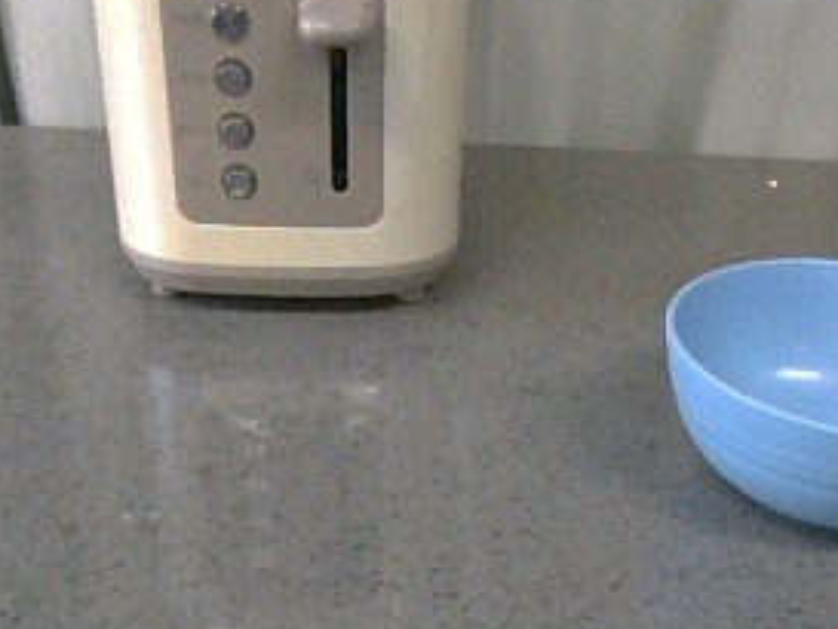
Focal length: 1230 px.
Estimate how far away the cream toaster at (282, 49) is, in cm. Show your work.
Physical size ≈ 14.4 cm
Edges: (99, 49), (465, 49)
Size in the image = 465 − 99 = 366 px
Depth = focal length × physical size / size in the image = 1230 × 14.4 / 366 = 48.4 cm
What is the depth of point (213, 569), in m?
0.382
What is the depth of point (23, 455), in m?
0.435
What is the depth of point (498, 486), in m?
0.431
